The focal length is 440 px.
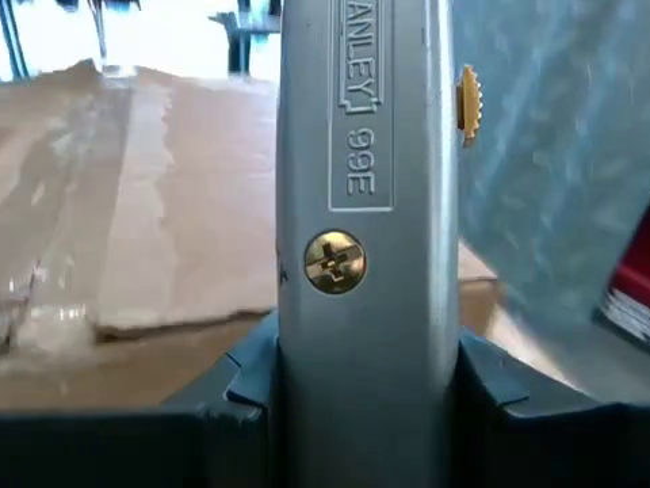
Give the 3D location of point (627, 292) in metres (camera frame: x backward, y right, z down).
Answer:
(-1.364, 0.932, 0.148)

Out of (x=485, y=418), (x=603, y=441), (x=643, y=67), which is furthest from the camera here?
(x=643, y=67)

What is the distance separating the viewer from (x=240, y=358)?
0.235 ft

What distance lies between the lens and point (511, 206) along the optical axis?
1560 mm

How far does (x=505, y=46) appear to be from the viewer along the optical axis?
58.92 inches

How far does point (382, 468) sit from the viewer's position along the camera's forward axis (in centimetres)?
6.8

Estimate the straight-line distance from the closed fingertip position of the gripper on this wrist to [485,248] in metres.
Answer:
1.688

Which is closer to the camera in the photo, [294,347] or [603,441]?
[603,441]

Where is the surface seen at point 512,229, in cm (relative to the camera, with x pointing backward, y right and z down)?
(-157.1, 66.5, -5.1)

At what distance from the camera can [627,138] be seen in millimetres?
1236

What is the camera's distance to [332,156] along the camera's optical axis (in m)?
0.068

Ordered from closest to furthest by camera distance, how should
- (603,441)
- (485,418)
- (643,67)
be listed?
(603,441) < (485,418) < (643,67)

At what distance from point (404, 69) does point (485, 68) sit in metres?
1.722

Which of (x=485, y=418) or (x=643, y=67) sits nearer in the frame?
(x=485, y=418)

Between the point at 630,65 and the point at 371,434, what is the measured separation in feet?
4.893

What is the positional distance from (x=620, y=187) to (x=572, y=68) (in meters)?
0.385

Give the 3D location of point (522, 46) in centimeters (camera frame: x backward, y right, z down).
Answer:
(-145.0, 64.8, -64.9)

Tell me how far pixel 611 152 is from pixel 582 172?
9.3 centimetres

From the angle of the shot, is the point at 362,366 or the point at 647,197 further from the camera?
the point at 647,197

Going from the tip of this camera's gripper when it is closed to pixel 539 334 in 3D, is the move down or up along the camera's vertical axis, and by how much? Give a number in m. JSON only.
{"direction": "down", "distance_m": 0.294}

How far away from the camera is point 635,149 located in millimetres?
1222

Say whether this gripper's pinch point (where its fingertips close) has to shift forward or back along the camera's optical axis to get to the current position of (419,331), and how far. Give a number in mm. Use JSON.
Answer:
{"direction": "back", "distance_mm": 42}

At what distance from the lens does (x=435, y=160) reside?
0.067m

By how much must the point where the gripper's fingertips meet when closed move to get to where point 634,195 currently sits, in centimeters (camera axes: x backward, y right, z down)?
(-113.5, 86.1, -15.4)

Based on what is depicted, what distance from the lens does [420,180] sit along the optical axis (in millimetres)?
67
